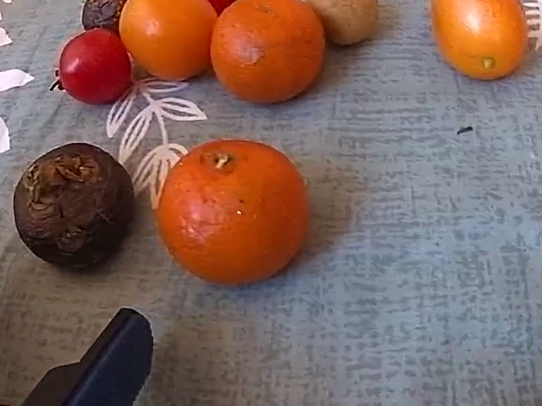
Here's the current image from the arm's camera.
Prompt: If the image were rotated 180 degrees in its own plane, which side of the smooth orange fruit at pixel (232, 201) would the dark wrinkled fruit at pixel (75, 201) be on, right or left?
A: right B: left
Response: A: right

Prompt: Which direction, left or right, would you tug the dark wrinkled fruit at pixel (75, 201) to get it farther from the middle of the image?
A: right B: left
Response: B: left

